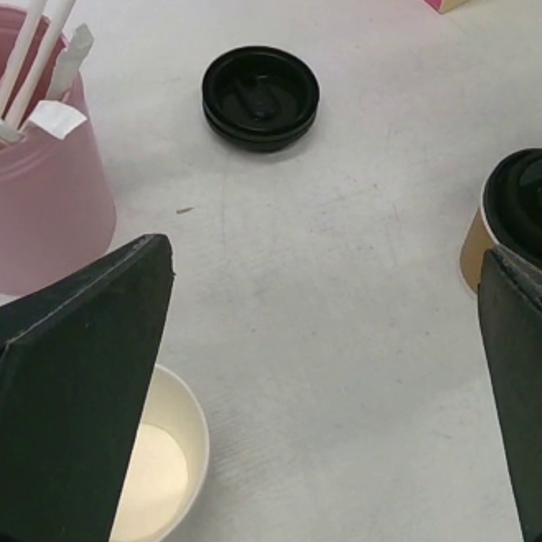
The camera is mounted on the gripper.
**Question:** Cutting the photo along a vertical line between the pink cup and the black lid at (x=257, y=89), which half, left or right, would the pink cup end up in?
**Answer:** Left

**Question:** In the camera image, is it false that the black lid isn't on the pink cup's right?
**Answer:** Yes

